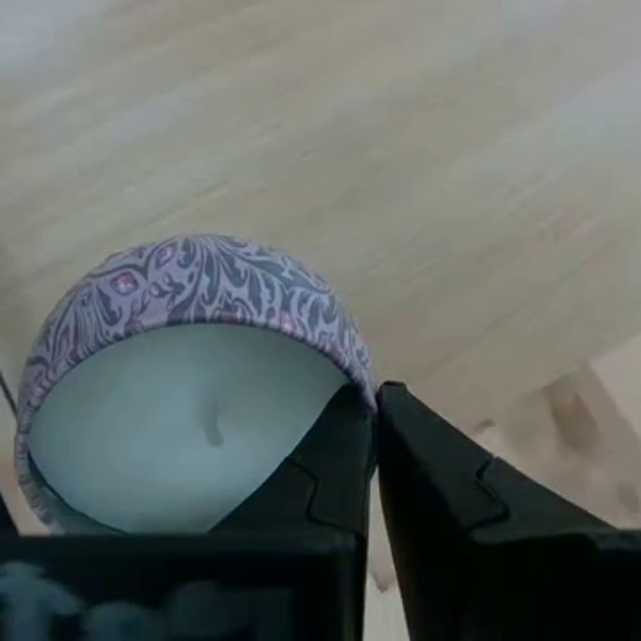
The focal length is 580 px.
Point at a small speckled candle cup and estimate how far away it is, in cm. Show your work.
Location: (198, 348)
Edges: (26, 494), (312, 274)
Span in the image = √((312 - 26)² + (494 - 274)²) = 361 px
Actual span ≈ 6.5 cm
Depth = focal length · actual span / span in the image = 580 · 6.5 / 361 = 10.4 cm
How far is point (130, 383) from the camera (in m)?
0.100
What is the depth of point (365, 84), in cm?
30.9
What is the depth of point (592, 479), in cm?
28.1
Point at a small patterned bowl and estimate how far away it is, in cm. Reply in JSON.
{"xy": [191, 278], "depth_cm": 9.2}
